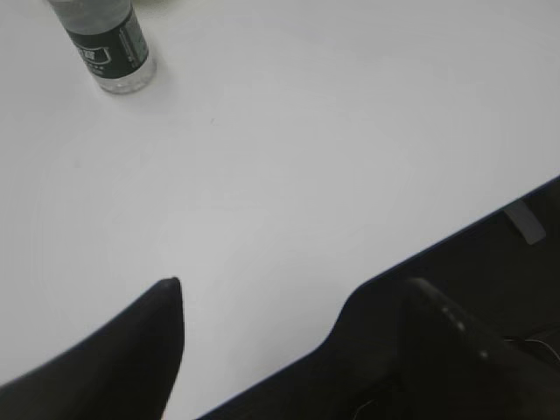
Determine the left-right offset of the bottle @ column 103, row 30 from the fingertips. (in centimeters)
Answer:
Measured sideways from the fingers, the position of the bottle @ column 103, row 30 is 14.3 centimeters to the left.
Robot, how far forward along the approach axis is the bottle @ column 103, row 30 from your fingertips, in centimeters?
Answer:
The axial distance from the jaws to the bottle @ column 103, row 30 is 26.5 centimeters.
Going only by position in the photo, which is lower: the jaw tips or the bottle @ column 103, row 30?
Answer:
The jaw tips are lower in the photo.
